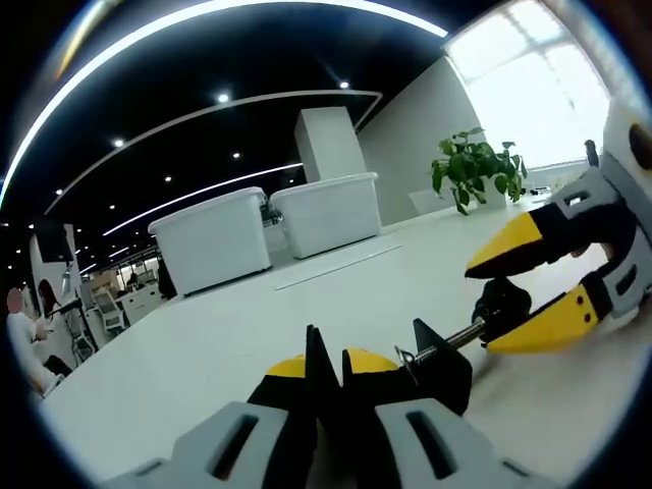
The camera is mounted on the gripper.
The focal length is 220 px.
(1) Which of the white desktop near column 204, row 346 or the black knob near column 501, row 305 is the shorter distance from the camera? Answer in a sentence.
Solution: Of the white desktop near column 204, row 346 and the black knob near column 501, row 305, the one in front from the camera's view is the black knob.
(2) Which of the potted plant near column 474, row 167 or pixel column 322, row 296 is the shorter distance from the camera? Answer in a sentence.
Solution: Of the potted plant near column 474, row 167 and pixel column 322, row 296, the one in front from the camera's view is pixel column 322, row 296.
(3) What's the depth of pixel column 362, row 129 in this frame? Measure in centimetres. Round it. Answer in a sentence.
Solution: Relative to the camera, pixel column 362, row 129 sits at a depth of 400 cm.
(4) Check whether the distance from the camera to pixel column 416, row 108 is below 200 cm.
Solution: No.
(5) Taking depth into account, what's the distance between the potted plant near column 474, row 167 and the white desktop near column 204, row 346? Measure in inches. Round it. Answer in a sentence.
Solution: The actual distance between the potted plant near column 474, row 167 and the white desktop near column 204, row 346 is close to 33 in.
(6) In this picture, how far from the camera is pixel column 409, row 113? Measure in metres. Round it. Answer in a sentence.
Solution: The camera is separated from pixel column 409, row 113 by 2.81 m.
